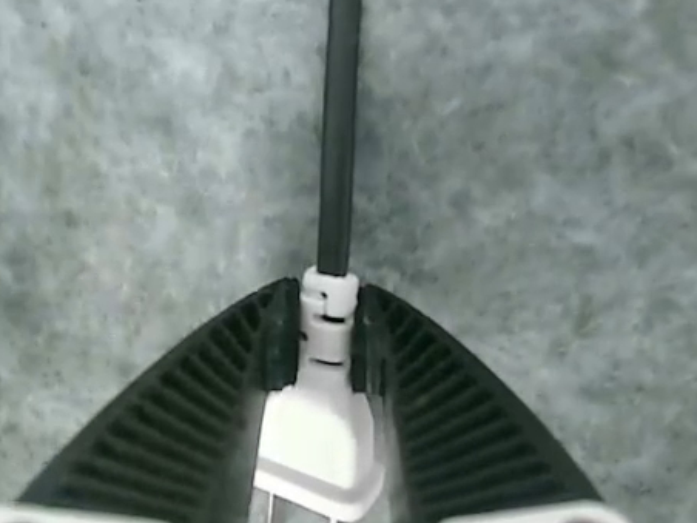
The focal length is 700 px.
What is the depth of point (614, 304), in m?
0.13
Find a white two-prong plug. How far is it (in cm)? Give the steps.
Location: (319, 455)
Edges: (314, 512), (349, 275)
Span in the image = sqrt((349 - 314)^2 + (512 - 275)^2) = 240 px
Real span ≈ 4.4 cm
Depth = focal length * real span / span in the image = 700 * 4.4 / 240 = 12.8 cm
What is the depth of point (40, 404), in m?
0.14
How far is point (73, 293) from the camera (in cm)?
13.2
